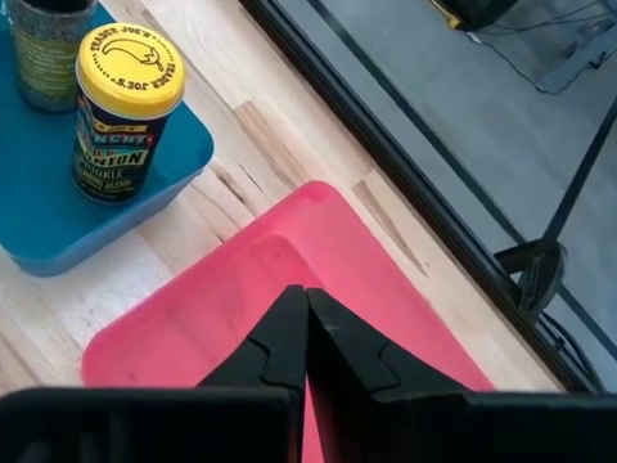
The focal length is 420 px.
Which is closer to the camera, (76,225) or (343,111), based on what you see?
(76,225)

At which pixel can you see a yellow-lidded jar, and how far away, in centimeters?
[124, 115], 18.6 centimeters

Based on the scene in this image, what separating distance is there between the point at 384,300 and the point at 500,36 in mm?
2847

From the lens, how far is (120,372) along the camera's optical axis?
0.236m

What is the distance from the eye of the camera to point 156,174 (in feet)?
0.948

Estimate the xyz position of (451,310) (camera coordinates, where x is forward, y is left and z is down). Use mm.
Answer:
(391, -128, 72)

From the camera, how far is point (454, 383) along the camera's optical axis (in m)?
0.064

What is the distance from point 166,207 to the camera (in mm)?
288

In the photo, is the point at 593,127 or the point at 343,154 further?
the point at 593,127

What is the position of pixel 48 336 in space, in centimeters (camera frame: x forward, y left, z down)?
(22.4, 14.8, 6.0)

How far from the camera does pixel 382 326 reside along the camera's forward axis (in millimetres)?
318

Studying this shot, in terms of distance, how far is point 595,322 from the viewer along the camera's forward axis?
6.630ft

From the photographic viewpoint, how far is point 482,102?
228.3cm

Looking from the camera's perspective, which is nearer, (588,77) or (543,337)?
(543,337)

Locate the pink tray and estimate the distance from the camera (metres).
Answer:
[241, 296], 0.293 metres

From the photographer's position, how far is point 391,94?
1946mm

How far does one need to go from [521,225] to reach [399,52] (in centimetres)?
101.1

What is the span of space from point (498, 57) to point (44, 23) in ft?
9.165

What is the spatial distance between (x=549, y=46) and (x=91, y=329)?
11.169 ft
